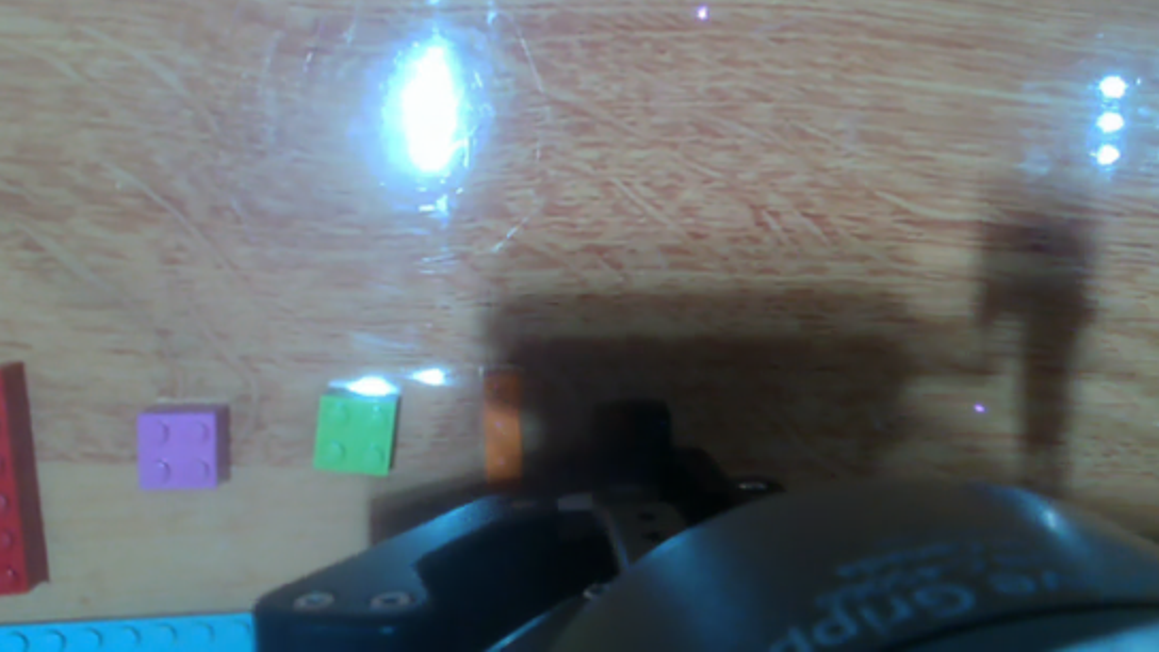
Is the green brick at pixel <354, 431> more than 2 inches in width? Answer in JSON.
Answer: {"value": false}
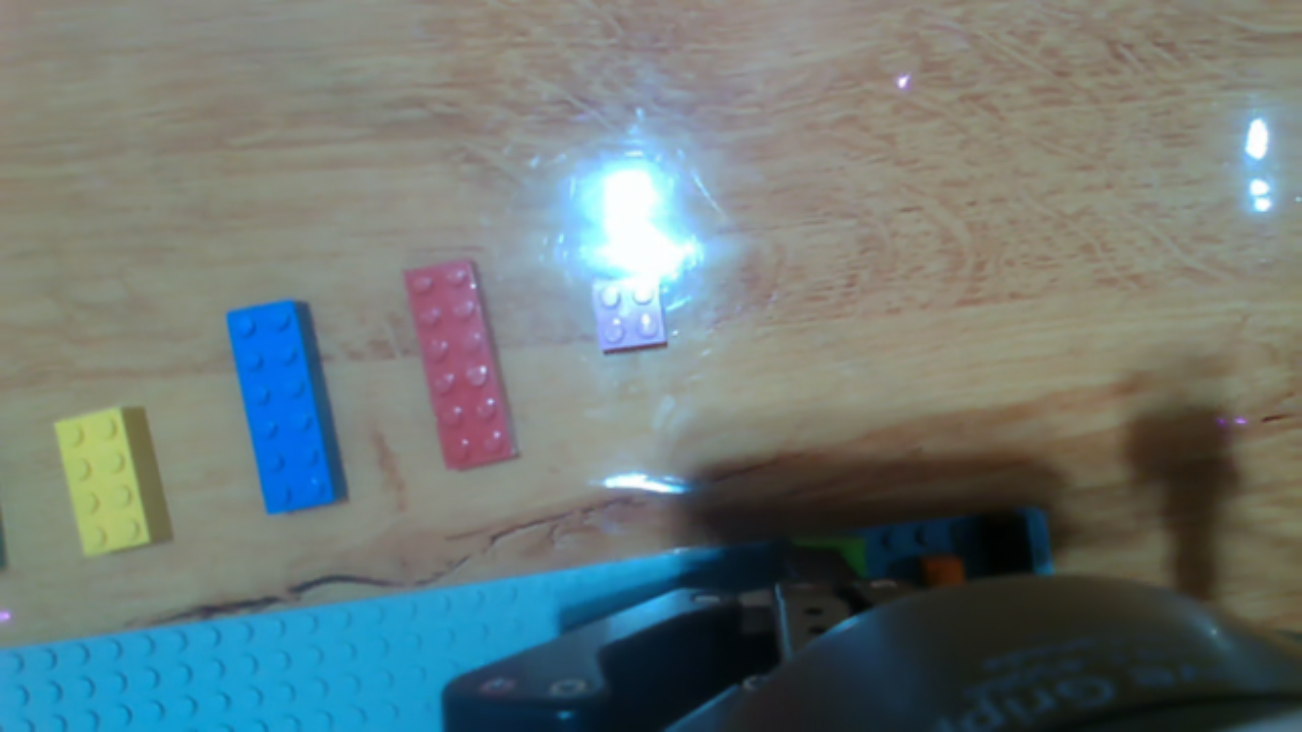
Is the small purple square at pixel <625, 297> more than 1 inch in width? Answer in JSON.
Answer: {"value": false}
